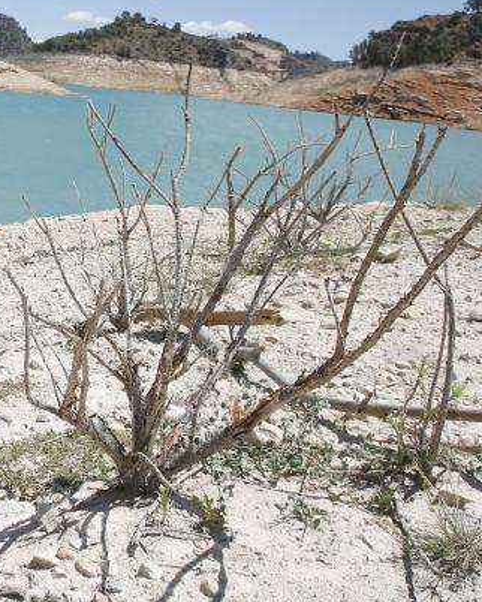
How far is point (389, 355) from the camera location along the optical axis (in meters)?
3.92

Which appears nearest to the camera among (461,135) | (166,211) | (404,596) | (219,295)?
(404,596)

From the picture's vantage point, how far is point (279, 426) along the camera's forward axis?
9.83 feet

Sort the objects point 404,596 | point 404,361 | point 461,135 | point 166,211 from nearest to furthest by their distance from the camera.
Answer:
1. point 404,596
2. point 404,361
3. point 166,211
4. point 461,135

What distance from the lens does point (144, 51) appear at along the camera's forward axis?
54896mm

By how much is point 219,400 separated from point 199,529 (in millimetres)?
971

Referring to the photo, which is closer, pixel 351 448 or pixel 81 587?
pixel 81 587

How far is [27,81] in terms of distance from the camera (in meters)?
47.3

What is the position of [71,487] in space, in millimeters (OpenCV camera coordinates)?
(-566, 623, 2692)

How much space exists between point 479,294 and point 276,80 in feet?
184

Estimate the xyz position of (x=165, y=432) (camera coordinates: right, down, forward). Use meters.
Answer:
(-0.27, 0.48, 2.92)

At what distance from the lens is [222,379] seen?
355 centimetres

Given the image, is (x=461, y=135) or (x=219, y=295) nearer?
(x=219, y=295)

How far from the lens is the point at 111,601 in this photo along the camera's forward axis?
213 cm

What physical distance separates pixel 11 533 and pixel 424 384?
6.09ft

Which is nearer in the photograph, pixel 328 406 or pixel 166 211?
pixel 328 406

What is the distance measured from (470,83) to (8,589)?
4218cm

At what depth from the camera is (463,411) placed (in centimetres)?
297

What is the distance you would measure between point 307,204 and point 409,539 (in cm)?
105

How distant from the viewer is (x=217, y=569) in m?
2.24

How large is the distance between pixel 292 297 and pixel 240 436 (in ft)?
8.52

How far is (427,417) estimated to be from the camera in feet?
8.68

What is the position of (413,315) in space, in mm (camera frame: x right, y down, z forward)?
(1024, 83, 4613)
